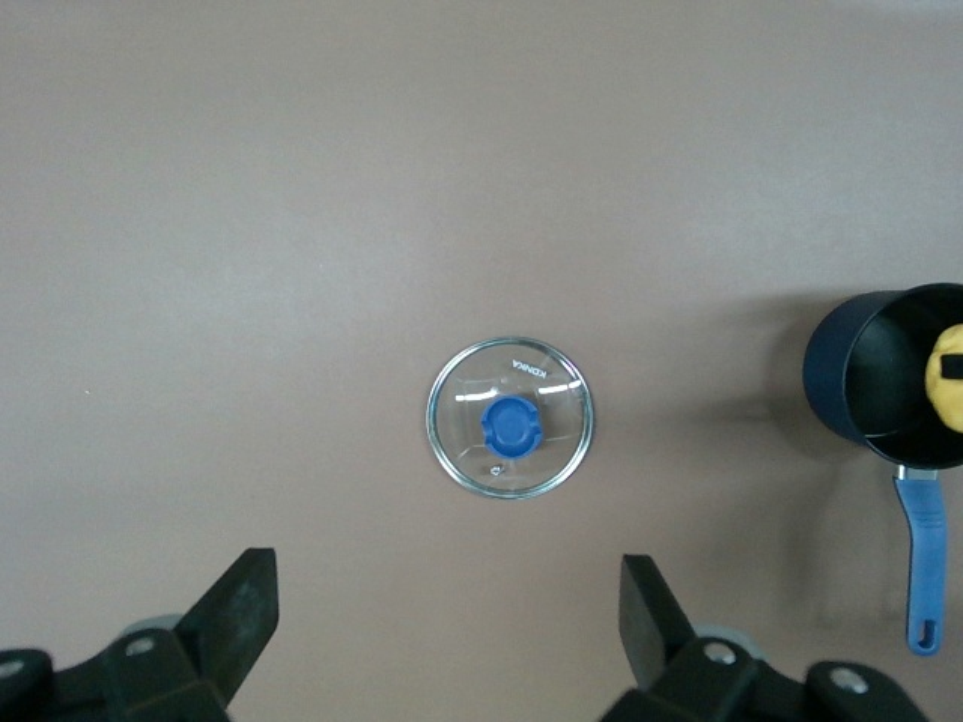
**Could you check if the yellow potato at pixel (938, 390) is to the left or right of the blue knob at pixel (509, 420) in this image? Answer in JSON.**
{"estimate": "right"}

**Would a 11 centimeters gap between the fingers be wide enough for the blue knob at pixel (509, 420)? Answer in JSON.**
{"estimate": true}

